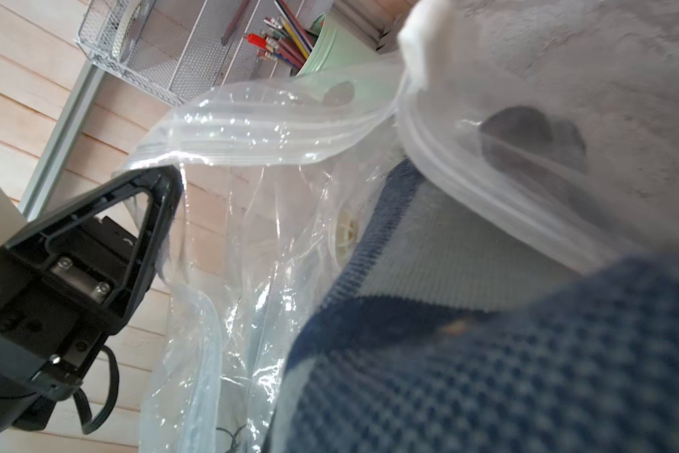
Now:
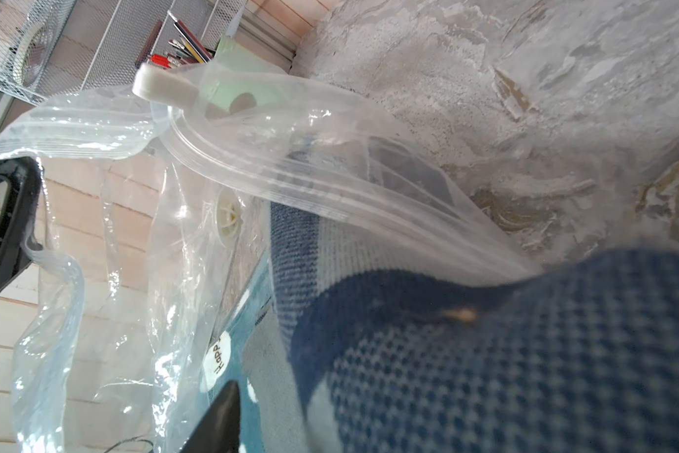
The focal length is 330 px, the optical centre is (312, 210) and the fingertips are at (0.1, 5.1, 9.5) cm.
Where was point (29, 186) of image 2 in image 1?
[170, 200]
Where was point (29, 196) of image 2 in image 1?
[169, 211]
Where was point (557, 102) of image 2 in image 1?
out of view
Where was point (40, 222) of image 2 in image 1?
[174, 239]
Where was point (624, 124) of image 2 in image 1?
out of view
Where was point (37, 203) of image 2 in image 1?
[174, 217]
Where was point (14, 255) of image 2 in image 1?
[149, 277]
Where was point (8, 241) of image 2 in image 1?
[147, 263]
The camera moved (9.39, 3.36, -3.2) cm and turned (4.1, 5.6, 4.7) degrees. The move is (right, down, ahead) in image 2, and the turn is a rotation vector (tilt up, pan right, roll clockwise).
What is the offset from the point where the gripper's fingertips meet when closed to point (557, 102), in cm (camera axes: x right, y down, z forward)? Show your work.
In image 1: out of view, so can't triangulate
Estimated depth ≈ 19.1 cm
Right of the camera ≈ 14.2 cm
Down from the camera ≈ -5.8 cm
From the fingertips = (right, down, depth) − fingertips = (14.2, -5.8, 19.1) − (0.1, 5.1, 9.5) = (14.1, -10.9, 9.6) cm
If I closed now, would that point be between the fingertips? no
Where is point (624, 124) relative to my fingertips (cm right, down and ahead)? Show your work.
In image 1: out of view, so can't triangulate
Estimated depth ≈ 16.0 cm
Right of the camera ≈ 15.2 cm
Down from the camera ≈ -3.9 cm
From the fingertips = (right, down, depth) − fingertips = (15.2, -3.9, 16.0) − (0.1, 5.1, 9.5) = (15.1, -9.0, 6.5) cm
If I closed now, would that point be between the fingertips? no
